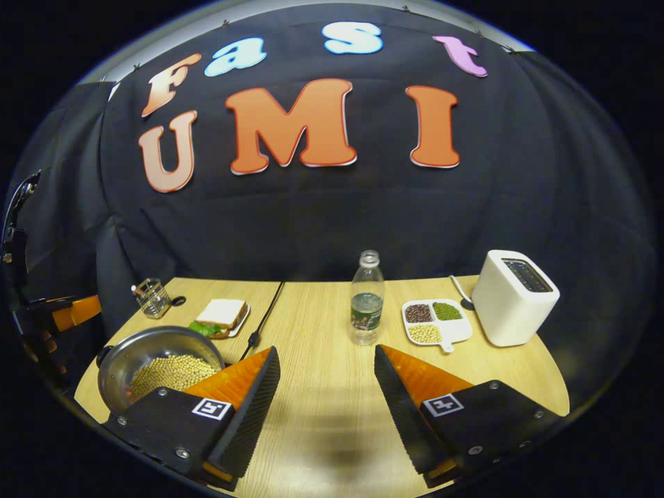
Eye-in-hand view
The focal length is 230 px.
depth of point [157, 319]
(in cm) about 49.2 centimeters
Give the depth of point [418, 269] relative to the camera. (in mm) about 723 millimeters
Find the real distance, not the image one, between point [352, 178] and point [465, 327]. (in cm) about 50.2 centimeters
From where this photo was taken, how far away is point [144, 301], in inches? about 19.1 inches
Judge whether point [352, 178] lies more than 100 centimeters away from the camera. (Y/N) N
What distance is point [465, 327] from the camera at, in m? about 0.424 meters
